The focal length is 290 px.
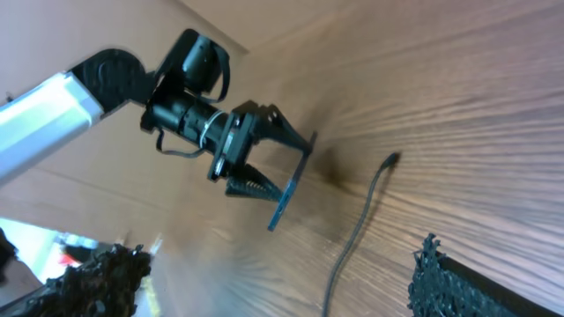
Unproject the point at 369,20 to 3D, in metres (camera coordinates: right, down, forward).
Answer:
(0.162, -0.245, 0.510)

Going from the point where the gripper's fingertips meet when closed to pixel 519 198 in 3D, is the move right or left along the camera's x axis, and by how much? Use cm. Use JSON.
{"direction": "right", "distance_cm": 20.3}

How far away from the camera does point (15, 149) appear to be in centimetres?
28.3

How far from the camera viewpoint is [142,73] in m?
0.317

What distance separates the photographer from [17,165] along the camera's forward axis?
11.39 inches

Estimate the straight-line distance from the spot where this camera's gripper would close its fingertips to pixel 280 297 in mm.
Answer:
356

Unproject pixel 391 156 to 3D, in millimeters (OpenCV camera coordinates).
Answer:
(137, -1, 348)

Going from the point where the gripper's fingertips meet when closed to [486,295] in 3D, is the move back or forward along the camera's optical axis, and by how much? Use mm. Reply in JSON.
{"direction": "back", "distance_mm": 30}

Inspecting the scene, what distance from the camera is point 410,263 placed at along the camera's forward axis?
288 millimetres

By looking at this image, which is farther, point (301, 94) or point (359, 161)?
point (301, 94)

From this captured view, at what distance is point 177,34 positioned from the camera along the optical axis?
91.8cm

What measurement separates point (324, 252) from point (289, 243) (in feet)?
0.249

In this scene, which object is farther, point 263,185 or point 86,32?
point 86,32

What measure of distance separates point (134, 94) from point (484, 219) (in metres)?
0.372

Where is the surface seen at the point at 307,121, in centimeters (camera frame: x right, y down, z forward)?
(5.3, -6.8, 53.5)

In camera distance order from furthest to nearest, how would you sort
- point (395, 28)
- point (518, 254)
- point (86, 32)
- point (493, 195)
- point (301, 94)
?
point (86, 32) → point (301, 94) → point (395, 28) → point (493, 195) → point (518, 254)

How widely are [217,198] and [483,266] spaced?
1.882 ft

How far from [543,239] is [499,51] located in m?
0.199

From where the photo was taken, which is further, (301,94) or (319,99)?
(301,94)

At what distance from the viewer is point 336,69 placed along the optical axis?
53.1cm

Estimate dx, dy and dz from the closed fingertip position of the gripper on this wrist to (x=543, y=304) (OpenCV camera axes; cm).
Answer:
(19.1, 7.1, 11.1)

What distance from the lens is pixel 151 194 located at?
3.005ft

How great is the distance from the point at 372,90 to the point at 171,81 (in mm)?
286

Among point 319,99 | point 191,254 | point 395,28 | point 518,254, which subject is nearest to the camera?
point 518,254

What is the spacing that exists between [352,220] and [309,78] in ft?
1.094

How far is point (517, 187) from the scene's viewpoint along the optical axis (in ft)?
0.797

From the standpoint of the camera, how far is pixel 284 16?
2.377 ft
